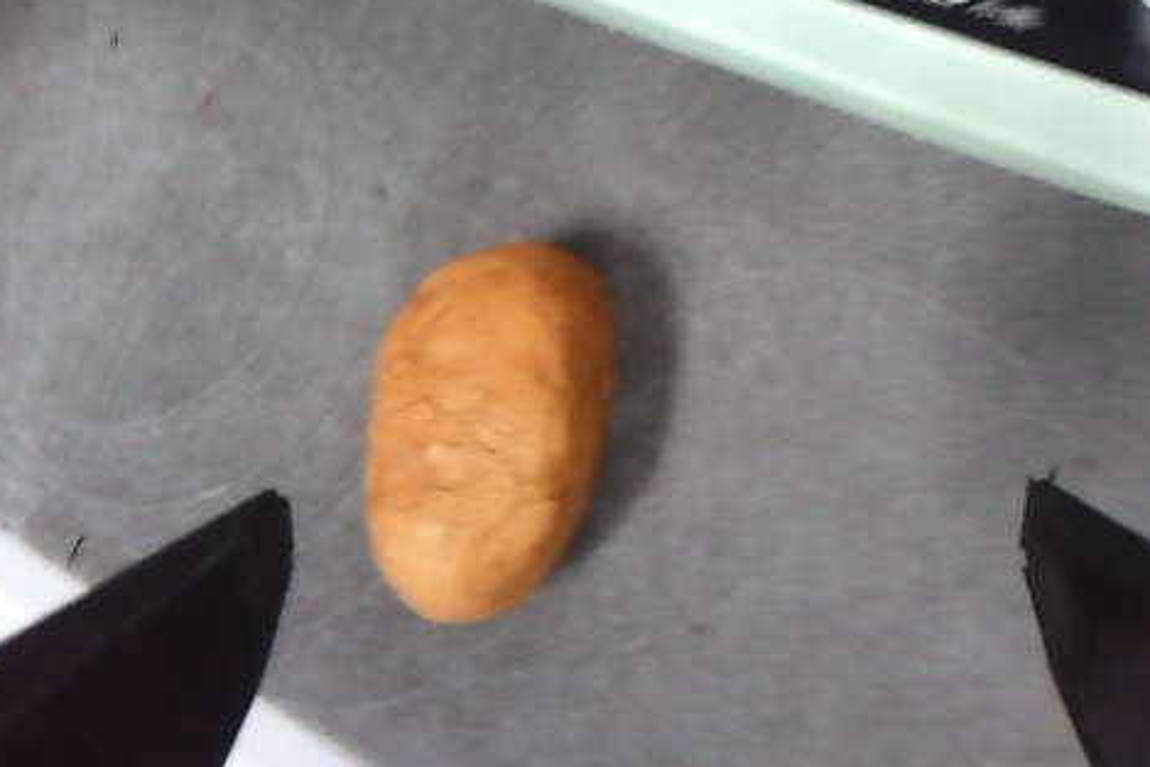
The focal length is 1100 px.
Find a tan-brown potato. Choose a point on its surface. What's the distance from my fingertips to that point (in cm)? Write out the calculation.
Where the fingertips would meet: pixel (661, 524), depth ≈ 12.3 cm
Tan-brown potato: pixel (491, 432), depth ≈ 25.1 cm
Forward = object depth − fingertip depth = 25.1 − 12.3 = 12.8 cm
Right of the fingertips ≈ -3.7 cm
Down from the fingertips ≈ 1.0 cm
Distance = √(forward² + right² + down²) = √(12.8² + (-3.7)² + 1.0²) = 13.4 cm
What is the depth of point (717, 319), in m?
0.285
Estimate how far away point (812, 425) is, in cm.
27.4
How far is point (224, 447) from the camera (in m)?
0.323
